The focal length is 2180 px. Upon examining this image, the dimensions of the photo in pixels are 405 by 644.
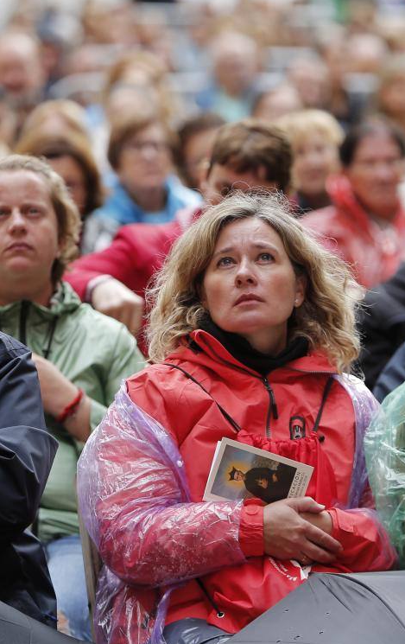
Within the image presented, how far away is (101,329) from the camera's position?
6832 millimetres

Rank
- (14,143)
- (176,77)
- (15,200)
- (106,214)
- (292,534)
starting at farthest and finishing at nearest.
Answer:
(176,77) → (14,143) → (106,214) → (15,200) → (292,534)

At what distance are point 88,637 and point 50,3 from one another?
19.6m

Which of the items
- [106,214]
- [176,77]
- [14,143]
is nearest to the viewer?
[106,214]

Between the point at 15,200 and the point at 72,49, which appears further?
the point at 72,49

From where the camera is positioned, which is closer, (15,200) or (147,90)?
(15,200)

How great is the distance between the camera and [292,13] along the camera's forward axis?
992 inches

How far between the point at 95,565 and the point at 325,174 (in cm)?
614

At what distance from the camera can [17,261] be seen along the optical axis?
679cm

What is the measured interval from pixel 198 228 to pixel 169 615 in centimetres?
129

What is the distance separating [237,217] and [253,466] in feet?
3.25

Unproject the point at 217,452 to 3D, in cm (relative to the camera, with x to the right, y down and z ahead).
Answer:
(4, 31, 520)

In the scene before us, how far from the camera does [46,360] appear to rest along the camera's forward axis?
630cm

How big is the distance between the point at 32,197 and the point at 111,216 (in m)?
3.32

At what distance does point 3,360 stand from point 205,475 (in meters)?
0.57

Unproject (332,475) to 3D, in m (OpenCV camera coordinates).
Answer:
(0.33, 0.39, 5.51)

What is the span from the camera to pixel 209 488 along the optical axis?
17.3ft

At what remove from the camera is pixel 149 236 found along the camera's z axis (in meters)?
8.42

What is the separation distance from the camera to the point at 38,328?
22.4ft

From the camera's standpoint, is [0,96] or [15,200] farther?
[0,96]

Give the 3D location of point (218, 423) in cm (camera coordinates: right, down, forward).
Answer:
(4, 25, 536)

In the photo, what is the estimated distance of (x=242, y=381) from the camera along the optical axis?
558 cm

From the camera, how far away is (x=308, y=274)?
6.12 metres
